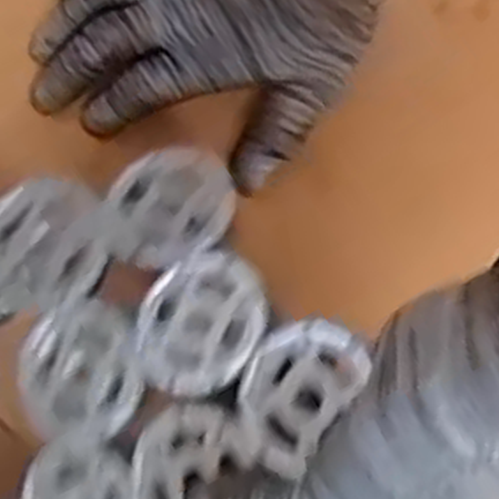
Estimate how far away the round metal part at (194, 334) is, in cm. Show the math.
Endpoints: (201, 253), (201, 398)
Physical size: about 5.4 cm
Size in pixels = 398 - 253 = 145 px
Focal length: about 1010 px
Depth = focal length * physical size / size in pixels = 1010 * 5.4 / 145 = 37.6 cm
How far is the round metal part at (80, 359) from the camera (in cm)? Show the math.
Endpoints: (93, 296), (93, 437)
Physical size: about 5.6 cm
Size in pixels = 437 - 296 = 141 px
Depth = focal length * physical size / size in pixels = 1010 * 5.6 / 141 = 40.1 cm
